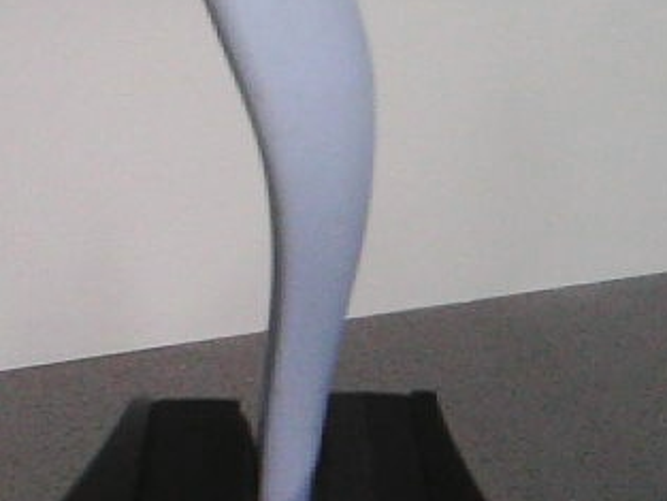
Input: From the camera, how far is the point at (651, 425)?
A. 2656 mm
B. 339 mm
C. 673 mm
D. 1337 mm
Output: C. 673 mm
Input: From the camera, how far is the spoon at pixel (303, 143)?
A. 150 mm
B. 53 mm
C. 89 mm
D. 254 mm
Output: C. 89 mm
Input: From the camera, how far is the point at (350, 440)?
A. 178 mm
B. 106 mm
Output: B. 106 mm
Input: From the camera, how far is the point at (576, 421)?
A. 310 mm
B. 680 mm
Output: B. 680 mm
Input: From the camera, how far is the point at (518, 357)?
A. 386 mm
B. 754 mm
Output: B. 754 mm
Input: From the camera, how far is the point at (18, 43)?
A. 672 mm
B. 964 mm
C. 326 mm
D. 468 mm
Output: A. 672 mm
